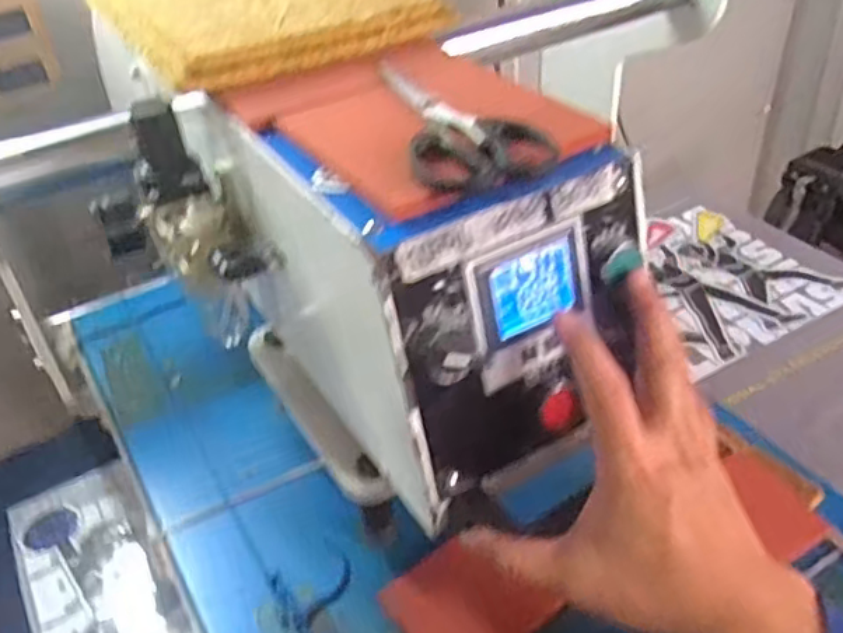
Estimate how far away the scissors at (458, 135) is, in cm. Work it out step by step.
Edges: (382, 76), (560, 156)
Real size parallel to the image plane ≈ 10.4 cm
Size in the image = √((560 − 382)² + (156 − 76)²) = 195 px
Focal length ≈ 780 px
Distance = focal length × real size / size in the image = 780 × 10.4 / 195 = 41.6 cm
